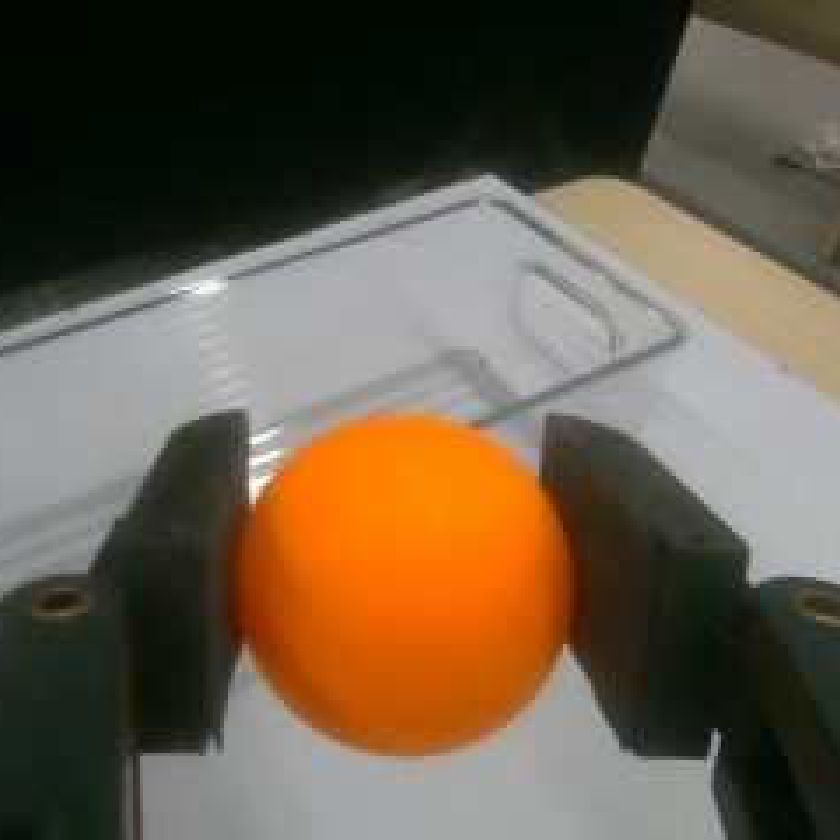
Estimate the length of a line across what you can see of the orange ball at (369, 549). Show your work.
Physical size ≈ 3.5 cm
Edge pixels: (286, 466), (523, 703)
Size in the image = √((523 − 286)² + (703 − 466)²) = 335 px
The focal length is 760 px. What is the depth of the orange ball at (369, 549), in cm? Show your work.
Distance = focal length × physical size / size in the image = 760 × 3.5 / 335 = 7.9 cm
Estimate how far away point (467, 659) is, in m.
0.075
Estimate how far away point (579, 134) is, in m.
1.278
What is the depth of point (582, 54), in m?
1.186
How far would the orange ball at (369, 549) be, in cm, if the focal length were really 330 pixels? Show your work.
Distance = focal length × physical size / size in the image = 330 × 3.5 / 335 = 3.4 cm
